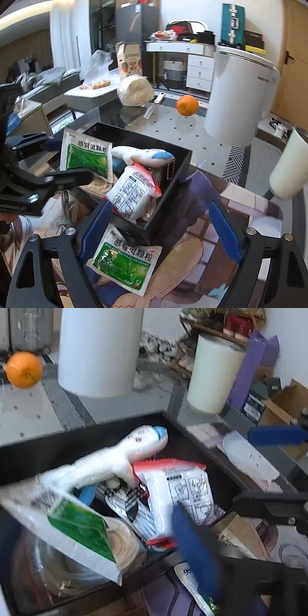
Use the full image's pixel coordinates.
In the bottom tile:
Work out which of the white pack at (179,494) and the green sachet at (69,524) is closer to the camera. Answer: green sachet
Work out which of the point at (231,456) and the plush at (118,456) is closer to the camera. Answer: plush at (118,456)
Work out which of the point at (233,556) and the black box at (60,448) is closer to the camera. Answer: point at (233,556)
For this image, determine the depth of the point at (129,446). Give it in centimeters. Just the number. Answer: 18.2
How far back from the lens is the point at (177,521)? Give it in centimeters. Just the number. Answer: 10.8
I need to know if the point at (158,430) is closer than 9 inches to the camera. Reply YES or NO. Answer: YES
